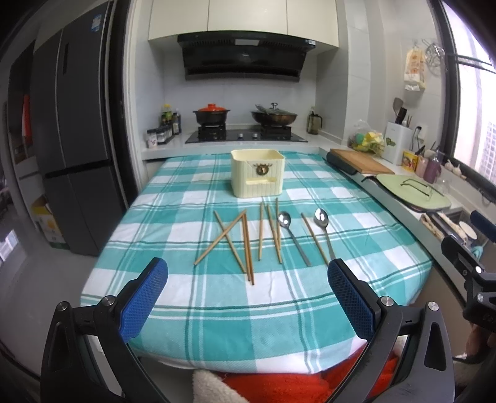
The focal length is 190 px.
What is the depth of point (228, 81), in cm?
127.0
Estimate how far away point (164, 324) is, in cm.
24.1
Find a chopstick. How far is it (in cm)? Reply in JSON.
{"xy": [229, 227], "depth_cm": 46.1}
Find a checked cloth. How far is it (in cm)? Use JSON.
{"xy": [209, 319], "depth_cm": 25.8}
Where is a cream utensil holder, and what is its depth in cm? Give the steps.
Pixel: (257, 171)
Edges: (231, 173), (283, 173)
Size in the image = 283 - 231 = 52 px
Real size: about 16.0 cm
Depth = focal length * real size / size in the image = 190 * 16.0 / 52 = 58.5 cm
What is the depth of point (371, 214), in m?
0.523
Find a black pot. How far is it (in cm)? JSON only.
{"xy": [205, 118], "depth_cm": 110.8}
